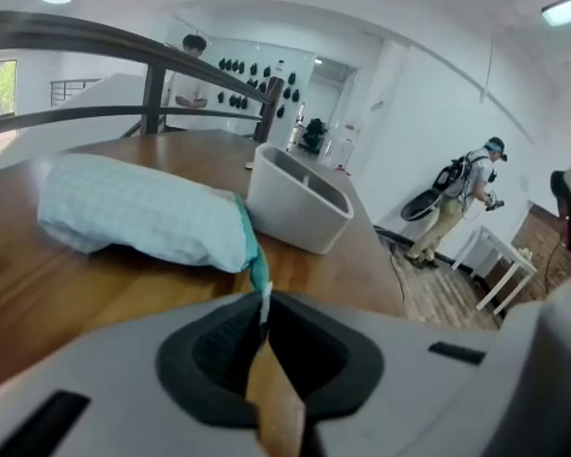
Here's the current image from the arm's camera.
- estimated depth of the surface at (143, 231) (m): 0.109
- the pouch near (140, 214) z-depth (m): 0.112
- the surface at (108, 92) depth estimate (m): 0.993
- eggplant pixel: Not in frame.
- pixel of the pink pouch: Not found.
